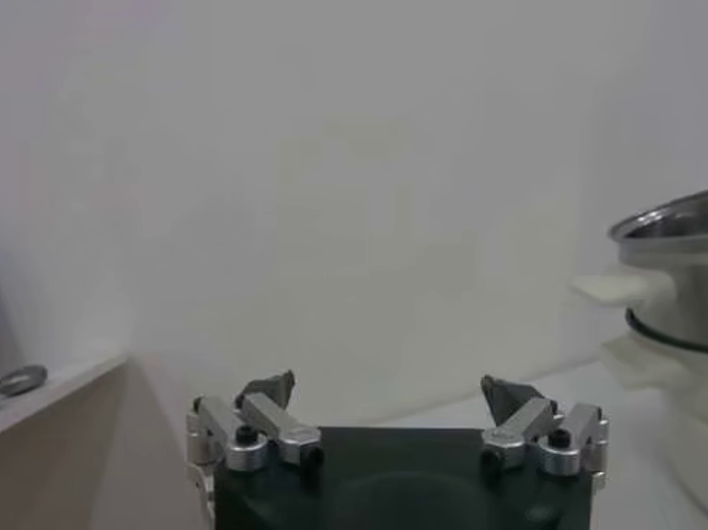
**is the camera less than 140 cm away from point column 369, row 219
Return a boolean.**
true

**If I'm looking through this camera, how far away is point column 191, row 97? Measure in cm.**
about 67.1 cm

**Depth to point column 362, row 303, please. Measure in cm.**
about 68.8 cm

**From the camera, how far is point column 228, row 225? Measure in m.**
about 0.690 m

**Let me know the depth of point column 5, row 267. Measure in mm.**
about 728 mm

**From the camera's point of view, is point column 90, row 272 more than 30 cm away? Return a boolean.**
true

